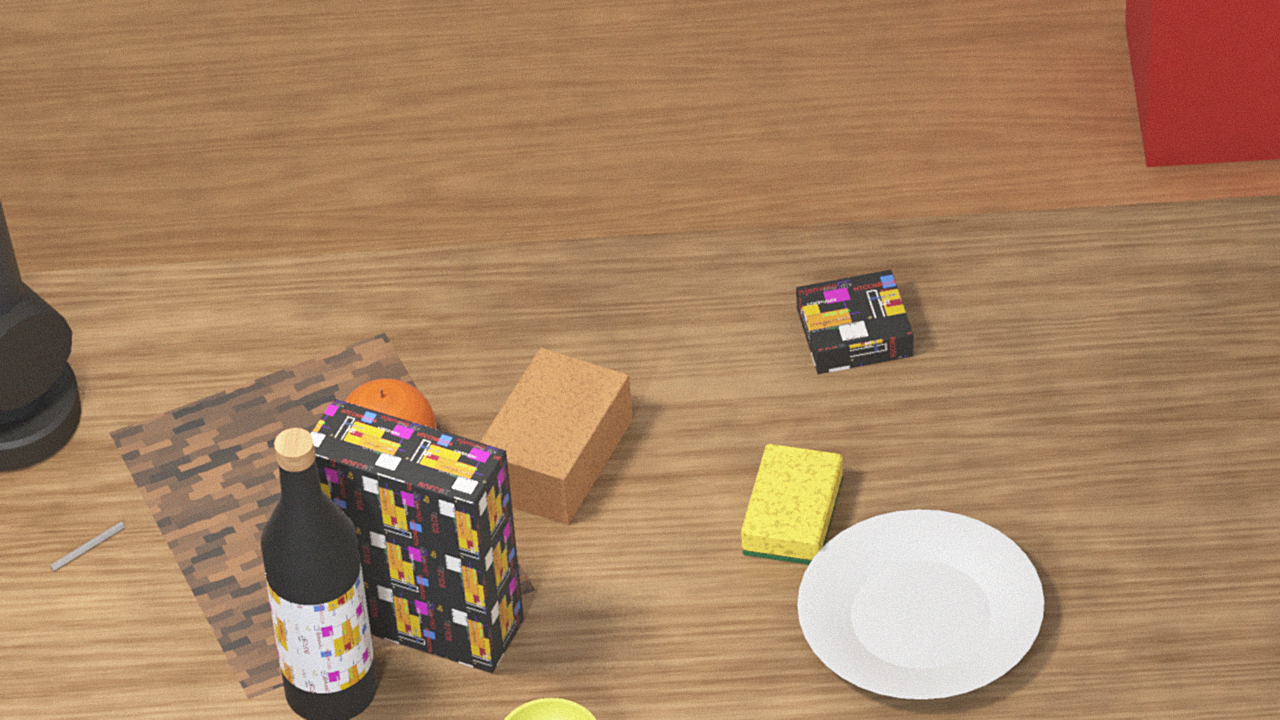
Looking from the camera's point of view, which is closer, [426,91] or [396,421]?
[396,421]

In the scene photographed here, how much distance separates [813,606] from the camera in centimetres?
409.2

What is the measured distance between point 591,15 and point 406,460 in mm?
2009

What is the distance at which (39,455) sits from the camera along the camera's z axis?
13.945 ft

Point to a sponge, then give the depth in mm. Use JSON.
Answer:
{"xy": [792, 504], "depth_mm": 4147}

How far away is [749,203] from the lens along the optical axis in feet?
18.633

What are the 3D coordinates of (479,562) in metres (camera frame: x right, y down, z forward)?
(-0.128, 0.161, 3.976)

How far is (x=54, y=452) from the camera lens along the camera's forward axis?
4261 millimetres

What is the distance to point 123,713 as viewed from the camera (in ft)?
13.356

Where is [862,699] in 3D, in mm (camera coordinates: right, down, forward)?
(180, 275, 4043)

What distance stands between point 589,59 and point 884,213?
0.430 meters

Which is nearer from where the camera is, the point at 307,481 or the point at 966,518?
the point at 307,481

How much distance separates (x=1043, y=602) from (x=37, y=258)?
1.918 meters

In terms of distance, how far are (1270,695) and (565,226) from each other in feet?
5.898

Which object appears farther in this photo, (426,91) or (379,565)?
(426,91)

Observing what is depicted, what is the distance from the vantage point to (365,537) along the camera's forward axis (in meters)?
4.017

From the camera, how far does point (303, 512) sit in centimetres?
389.3

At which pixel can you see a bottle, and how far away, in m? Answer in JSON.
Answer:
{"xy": [316, 592], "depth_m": 3.931}

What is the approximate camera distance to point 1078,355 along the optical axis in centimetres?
428.5
